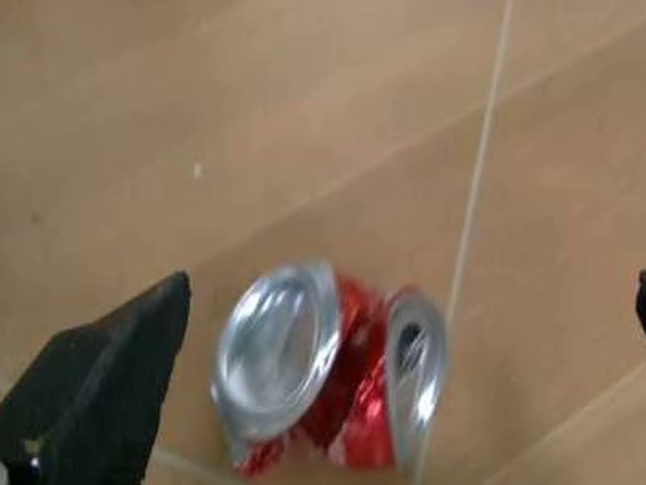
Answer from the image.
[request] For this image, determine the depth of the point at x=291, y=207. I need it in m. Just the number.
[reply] 0.30
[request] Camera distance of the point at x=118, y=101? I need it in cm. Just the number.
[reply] 35
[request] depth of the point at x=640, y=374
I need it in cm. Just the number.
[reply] 24
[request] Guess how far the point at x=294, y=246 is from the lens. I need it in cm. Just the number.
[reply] 29
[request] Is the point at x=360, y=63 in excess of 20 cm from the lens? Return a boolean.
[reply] true
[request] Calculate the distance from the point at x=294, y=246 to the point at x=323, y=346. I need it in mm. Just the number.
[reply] 88
